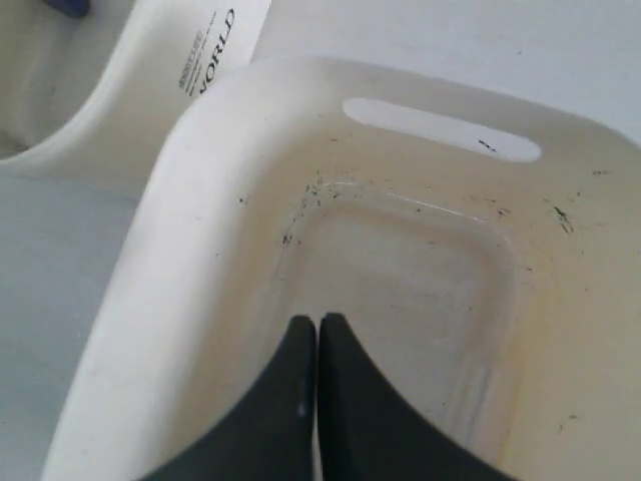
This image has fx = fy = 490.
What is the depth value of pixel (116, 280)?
Approx. 168 millimetres.

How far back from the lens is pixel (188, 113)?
Approx. 170 millimetres.

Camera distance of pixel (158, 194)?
Approx. 174 millimetres.

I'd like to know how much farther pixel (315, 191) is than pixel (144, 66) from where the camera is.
Approx. 103 millimetres.

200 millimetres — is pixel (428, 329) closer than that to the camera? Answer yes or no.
No.

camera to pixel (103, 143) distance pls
Approx. 207 millimetres.

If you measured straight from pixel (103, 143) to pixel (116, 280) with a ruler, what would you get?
Approx. 69 millimetres.

